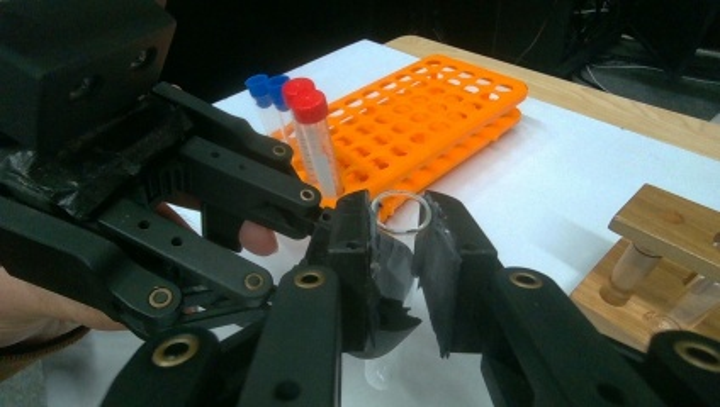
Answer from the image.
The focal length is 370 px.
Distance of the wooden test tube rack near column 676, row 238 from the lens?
161 mm.
